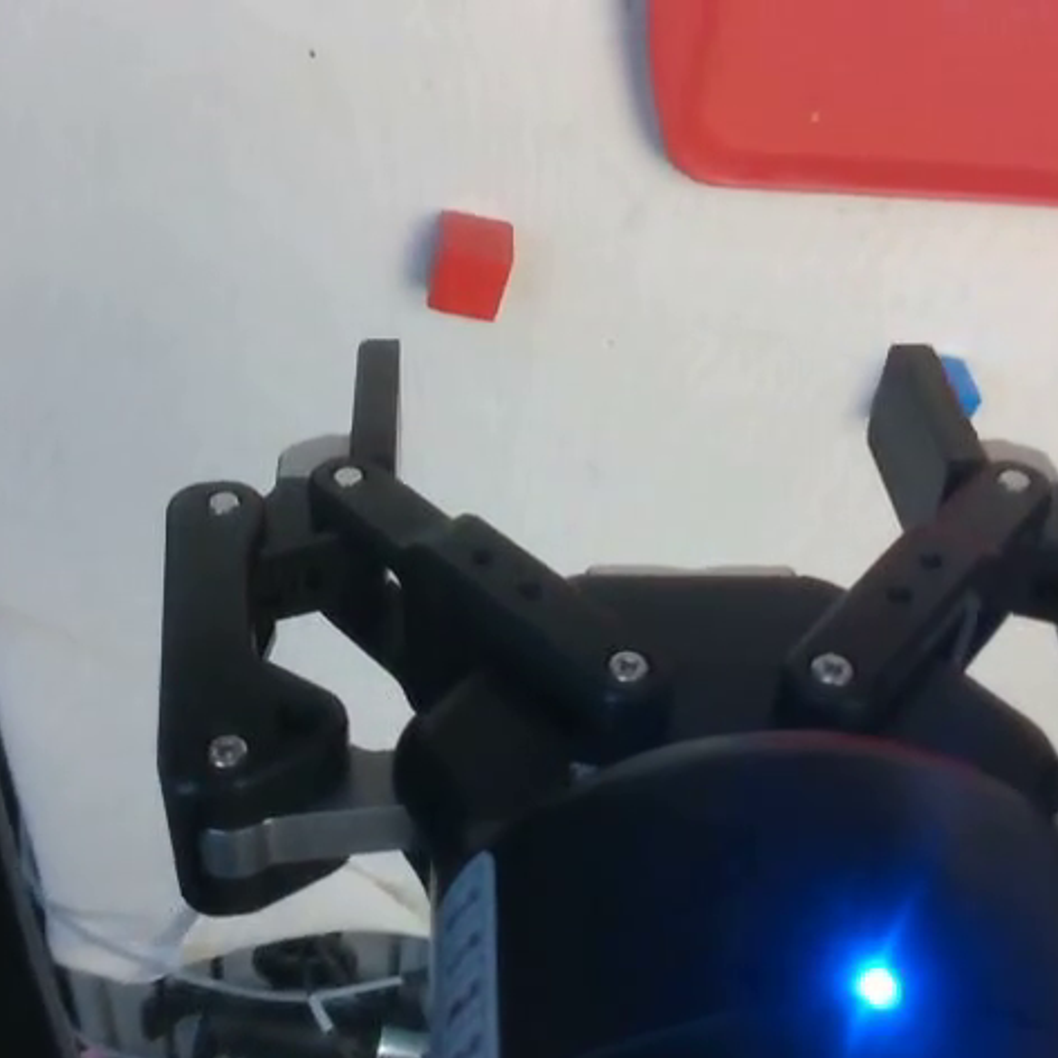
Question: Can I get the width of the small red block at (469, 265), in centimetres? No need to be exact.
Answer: That'd be about 3 centimetres.

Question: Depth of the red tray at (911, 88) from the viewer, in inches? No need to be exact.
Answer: Close to 20 inches.

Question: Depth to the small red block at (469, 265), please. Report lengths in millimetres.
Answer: Approximately 527 millimetres.

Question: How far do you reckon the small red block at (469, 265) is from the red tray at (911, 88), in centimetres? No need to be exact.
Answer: They're about 17 centimetres apart.

